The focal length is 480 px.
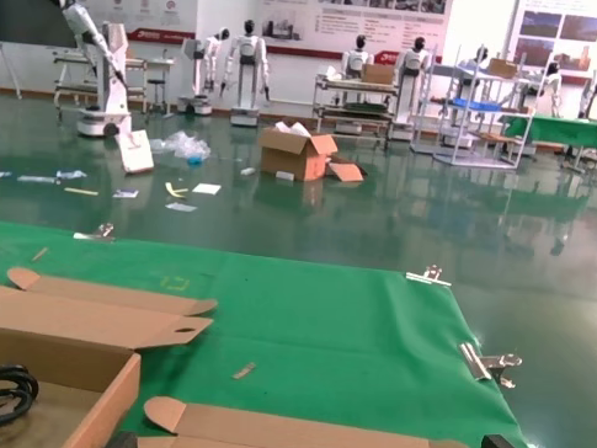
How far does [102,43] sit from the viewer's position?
522.4 centimetres

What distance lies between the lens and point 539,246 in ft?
11.91

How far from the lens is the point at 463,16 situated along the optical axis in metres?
6.90

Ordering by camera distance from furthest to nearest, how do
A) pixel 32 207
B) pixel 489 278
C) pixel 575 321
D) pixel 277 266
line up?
pixel 32 207 > pixel 489 278 > pixel 575 321 > pixel 277 266

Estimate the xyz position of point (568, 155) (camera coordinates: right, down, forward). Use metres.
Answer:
(4.034, -1.021, 7.361)

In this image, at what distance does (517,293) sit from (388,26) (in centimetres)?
537.3

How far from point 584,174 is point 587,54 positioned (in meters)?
1.72

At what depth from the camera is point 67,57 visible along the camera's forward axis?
22.326 ft

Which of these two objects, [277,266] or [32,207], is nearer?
[277,266]

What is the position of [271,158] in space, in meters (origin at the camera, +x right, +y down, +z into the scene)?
(-0.258, -0.616, 4.552)

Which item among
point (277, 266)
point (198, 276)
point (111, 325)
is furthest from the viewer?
point (277, 266)

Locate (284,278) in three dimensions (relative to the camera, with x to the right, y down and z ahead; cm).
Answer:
(-2.3, 8.9, 78.3)

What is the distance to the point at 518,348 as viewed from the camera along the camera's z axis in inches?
86.59

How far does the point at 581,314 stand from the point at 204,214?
238.3 cm

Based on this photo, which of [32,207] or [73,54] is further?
[73,54]

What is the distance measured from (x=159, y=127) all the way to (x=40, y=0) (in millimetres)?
2862

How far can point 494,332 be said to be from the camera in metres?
2.31

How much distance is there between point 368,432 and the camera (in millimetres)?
459

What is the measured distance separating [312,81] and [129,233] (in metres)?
5.13

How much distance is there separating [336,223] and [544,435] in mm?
2132

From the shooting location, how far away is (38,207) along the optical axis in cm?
318.4

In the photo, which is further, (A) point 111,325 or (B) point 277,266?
(B) point 277,266

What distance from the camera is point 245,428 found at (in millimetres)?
444
